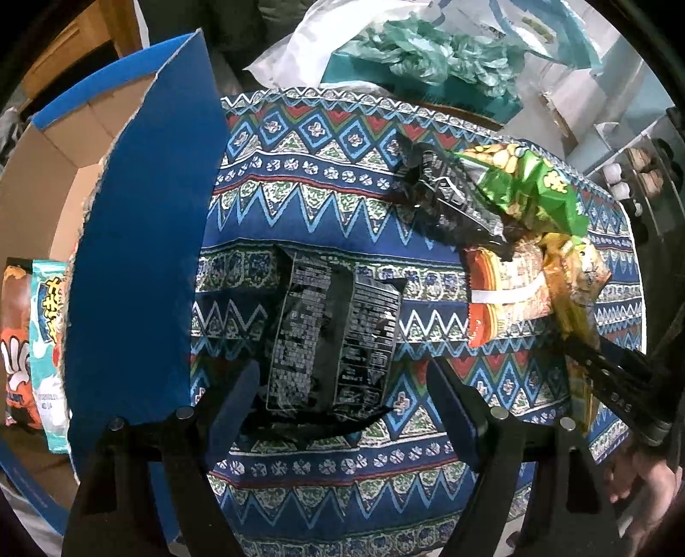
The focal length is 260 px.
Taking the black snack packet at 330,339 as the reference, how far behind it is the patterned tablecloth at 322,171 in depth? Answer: Around 0.05 m
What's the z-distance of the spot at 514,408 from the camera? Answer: Around 0.18 m
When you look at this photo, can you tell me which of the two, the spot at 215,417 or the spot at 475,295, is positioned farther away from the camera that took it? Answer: The spot at 475,295
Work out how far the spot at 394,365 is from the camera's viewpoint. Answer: Around 0.17 m
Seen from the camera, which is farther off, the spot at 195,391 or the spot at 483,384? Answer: The spot at 483,384
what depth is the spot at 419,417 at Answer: Around 0.17 m
